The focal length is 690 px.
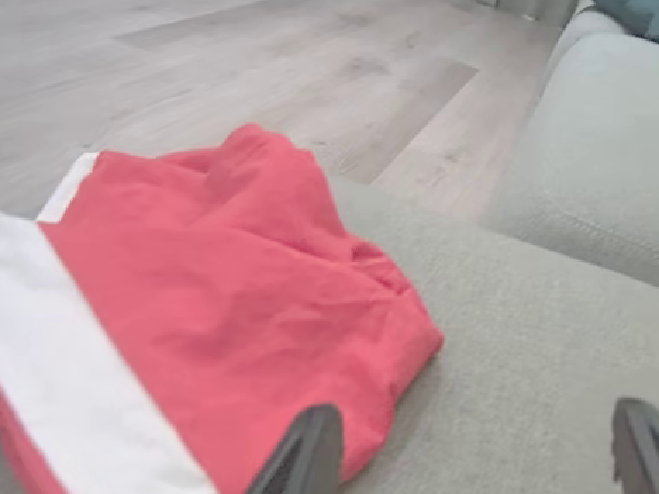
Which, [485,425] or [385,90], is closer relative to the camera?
[485,425]

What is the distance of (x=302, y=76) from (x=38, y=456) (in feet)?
5.72

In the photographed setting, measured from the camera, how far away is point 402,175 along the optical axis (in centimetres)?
147.7

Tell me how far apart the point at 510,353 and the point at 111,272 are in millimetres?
175

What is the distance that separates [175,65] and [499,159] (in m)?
0.77

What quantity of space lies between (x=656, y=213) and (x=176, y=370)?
530mm

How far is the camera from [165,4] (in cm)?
215.2

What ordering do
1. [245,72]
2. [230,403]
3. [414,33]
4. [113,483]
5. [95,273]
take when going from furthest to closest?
[414,33], [245,72], [95,273], [230,403], [113,483]

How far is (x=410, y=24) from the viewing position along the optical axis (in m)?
2.73

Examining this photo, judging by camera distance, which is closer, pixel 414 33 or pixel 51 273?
pixel 51 273

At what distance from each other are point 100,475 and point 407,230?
0.897 ft

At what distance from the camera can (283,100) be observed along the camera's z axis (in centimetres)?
168.9

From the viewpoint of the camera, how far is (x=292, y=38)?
2161 millimetres

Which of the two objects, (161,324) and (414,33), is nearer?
(161,324)

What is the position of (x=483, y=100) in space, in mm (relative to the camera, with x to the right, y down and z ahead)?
(457, -432, 2082)

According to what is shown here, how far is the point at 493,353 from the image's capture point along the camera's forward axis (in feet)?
1.04

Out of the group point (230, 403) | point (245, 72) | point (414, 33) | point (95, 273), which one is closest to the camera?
point (230, 403)

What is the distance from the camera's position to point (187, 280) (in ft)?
0.86

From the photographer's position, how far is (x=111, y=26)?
1885 millimetres

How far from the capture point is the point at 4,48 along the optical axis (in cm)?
161.2

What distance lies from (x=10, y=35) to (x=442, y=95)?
3.433 feet

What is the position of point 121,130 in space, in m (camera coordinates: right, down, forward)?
(-0.363, -0.202, 1.383)

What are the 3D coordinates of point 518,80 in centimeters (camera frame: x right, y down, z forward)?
(65.2, -57.3, 241.3)
